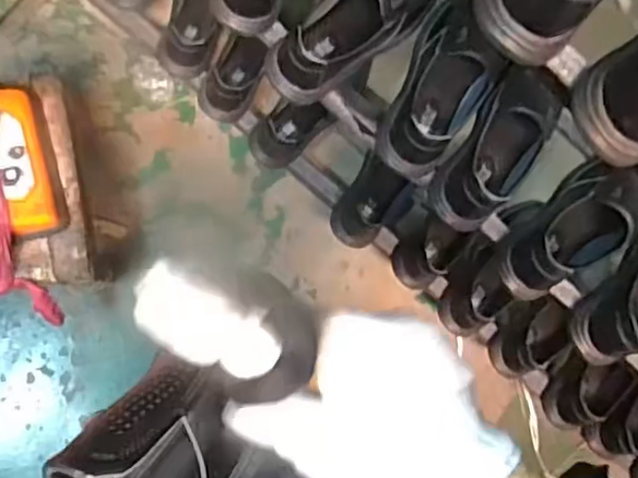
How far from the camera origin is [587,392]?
51.05 inches

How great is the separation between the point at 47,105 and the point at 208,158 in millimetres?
409

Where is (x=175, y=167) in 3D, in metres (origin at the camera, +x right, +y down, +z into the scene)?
(-0.271, -0.133, 1.245)

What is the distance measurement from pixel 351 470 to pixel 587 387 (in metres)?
1.147

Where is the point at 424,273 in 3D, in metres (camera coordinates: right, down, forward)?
(0.180, 0.062, 1.184)

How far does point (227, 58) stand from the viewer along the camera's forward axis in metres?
1.169

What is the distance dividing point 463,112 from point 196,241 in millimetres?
521

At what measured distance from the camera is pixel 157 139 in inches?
50.09

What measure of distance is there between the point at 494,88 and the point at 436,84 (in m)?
0.075

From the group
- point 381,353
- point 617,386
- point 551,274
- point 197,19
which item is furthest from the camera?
point 617,386

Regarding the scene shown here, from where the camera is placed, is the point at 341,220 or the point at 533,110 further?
the point at 341,220

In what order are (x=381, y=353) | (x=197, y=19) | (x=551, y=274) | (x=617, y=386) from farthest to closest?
(x=617, y=386) → (x=197, y=19) → (x=551, y=274) → (x=381, y=353)

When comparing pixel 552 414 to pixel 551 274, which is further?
pixel 552 414

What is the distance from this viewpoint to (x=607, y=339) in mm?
926

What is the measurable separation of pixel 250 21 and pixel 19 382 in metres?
0.737

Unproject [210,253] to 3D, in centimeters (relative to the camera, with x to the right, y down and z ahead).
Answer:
(-19.7, 2.7, 118.8)

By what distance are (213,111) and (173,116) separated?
0.577ft

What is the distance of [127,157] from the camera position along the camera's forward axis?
1240 mm

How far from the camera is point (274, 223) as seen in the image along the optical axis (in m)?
1.296

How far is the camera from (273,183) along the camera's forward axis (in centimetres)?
128.9

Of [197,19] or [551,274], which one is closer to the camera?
[551,274]

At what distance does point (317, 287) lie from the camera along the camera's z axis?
1350mm

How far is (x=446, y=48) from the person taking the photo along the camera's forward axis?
0.874 meters
